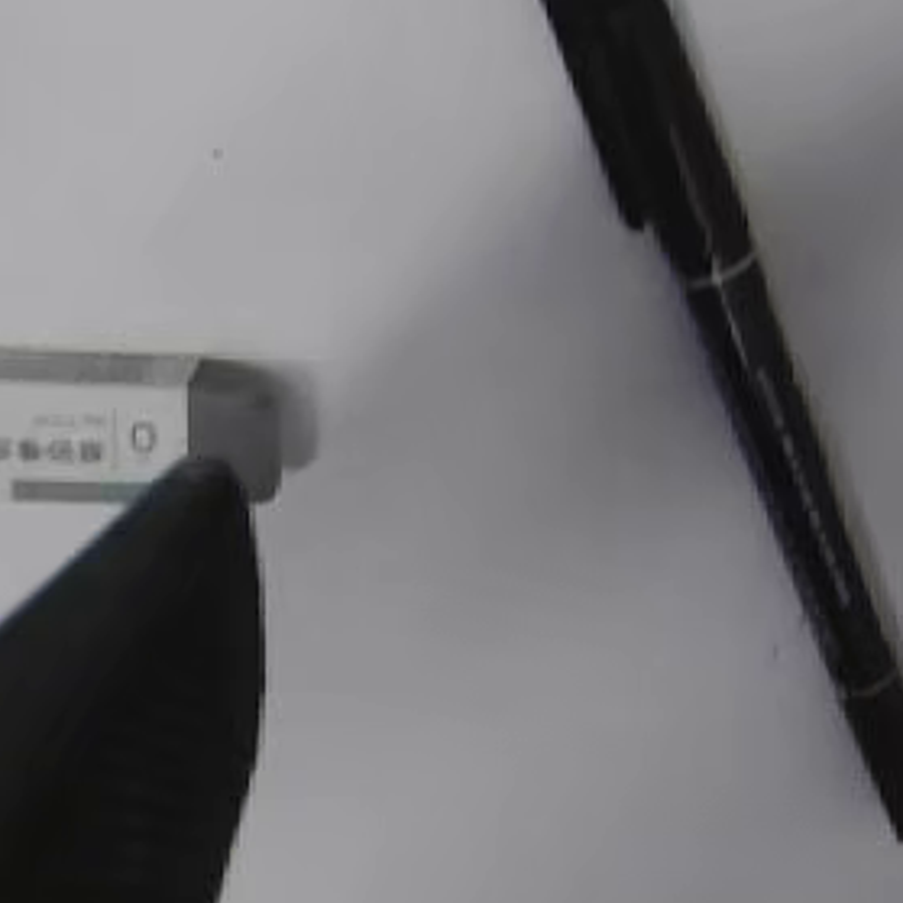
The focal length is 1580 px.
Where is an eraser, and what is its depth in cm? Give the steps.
Pixel: (17, 425)
Endpoints: (12, 497), (18, 351)
Apparent size = √((18 − 12)² + (497 − 351)²) = 146 px
Real size ≈ 1.7 cm
Depth = focal length × real size / apparent size = 1580 × 1.7 / 146 = 18.4 cm
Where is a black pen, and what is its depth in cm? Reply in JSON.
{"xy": [613, 27], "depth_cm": 17.7}
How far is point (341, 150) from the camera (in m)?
0.19
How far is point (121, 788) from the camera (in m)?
0.09
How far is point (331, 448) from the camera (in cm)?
20.4
